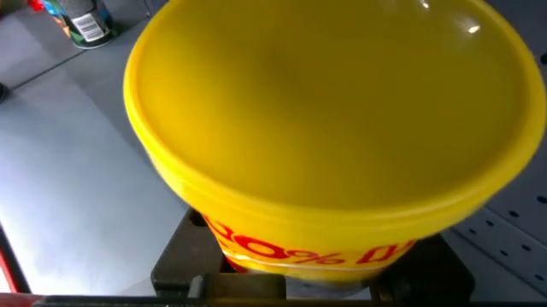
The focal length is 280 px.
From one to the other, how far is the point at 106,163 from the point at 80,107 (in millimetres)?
101

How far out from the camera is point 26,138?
323mm

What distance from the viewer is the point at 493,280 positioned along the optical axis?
0.217m

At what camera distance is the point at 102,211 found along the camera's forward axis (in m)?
0.270

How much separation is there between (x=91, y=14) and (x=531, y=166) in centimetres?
47.7

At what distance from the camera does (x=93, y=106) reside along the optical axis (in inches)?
13.60

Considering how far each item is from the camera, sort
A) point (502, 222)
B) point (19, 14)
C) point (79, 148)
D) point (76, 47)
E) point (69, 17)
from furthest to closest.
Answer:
point (19, 14) → point (76, 47) → point (69, 17) → point (79, 148) → point (502, 222)

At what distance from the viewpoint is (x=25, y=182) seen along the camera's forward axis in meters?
0.291

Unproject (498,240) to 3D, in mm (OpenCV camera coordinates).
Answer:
(169, 64, 209)

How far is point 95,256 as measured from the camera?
248 mm

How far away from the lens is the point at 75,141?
31.7 centimetres

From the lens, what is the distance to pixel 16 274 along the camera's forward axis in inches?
9.60

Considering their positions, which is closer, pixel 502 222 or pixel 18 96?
pixel 502 222

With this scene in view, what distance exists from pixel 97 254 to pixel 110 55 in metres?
0.285

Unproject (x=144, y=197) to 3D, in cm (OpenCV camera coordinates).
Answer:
(-12.6, 4.2, 27.5)

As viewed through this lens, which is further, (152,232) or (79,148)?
(79,148)

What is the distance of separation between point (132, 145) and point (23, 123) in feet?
0.493
